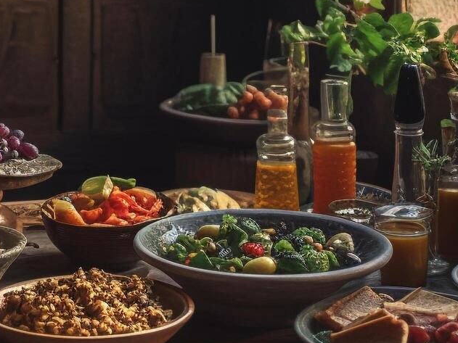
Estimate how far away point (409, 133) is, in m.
2.398
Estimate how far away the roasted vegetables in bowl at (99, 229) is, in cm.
234.8
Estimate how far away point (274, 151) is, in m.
2.514
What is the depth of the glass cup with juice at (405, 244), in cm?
218.6
